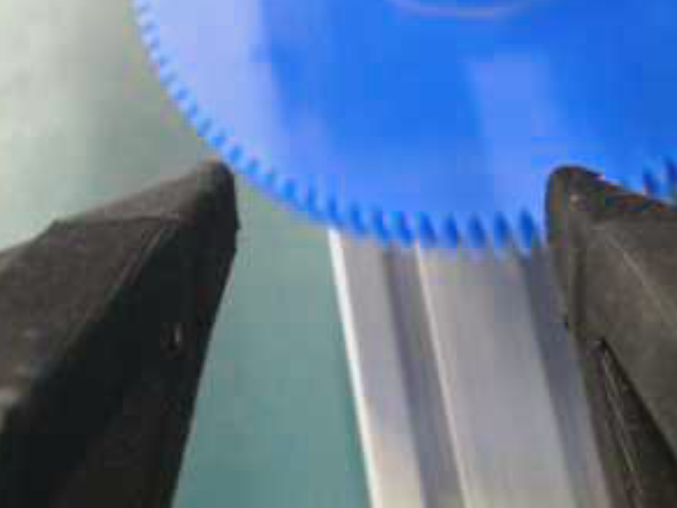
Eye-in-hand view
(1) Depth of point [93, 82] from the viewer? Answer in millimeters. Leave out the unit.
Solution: 399
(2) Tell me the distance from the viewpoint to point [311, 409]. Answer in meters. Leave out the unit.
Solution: 0.35
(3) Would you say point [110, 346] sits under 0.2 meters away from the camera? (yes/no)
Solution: Yes.
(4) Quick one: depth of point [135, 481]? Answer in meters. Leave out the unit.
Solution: 0.13
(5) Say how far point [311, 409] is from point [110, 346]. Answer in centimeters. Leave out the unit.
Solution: 24
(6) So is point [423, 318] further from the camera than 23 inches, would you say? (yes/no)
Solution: No.
